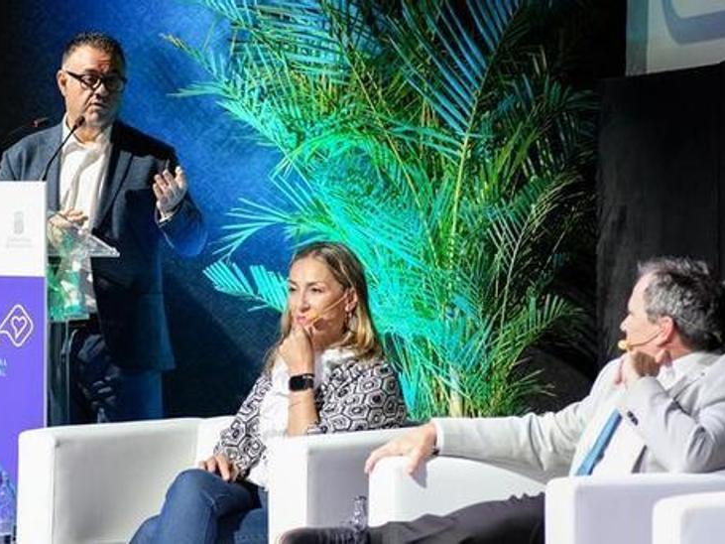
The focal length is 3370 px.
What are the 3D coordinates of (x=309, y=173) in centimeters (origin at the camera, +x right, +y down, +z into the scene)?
(-20, -38, 1298)

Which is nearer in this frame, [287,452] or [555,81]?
[287,452]

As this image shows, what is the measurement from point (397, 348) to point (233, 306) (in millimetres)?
837

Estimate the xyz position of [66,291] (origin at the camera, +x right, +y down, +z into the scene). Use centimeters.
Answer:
(-90, 6, 1026)

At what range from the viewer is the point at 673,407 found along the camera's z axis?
7680 mm

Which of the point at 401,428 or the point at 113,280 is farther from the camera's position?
the point at 113,280

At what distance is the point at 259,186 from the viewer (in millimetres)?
13732

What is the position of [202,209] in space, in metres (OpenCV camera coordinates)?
(-0.65, -0.25, 13.62)

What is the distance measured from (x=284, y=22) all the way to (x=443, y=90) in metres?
0.71

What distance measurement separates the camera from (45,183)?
9.72m

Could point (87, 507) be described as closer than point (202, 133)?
Yes

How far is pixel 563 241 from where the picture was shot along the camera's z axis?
13.6 meters

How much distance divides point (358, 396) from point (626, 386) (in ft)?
5.02

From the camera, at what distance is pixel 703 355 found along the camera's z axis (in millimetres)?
7922

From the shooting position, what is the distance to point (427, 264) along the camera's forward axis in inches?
506

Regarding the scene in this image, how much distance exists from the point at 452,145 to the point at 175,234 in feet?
6.60

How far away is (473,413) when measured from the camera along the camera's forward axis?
13021 millimetres

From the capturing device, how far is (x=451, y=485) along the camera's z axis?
28.3ft

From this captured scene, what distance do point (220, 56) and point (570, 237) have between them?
1582mm

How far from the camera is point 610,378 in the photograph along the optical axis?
847cm

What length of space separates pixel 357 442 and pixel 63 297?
164 centimetres
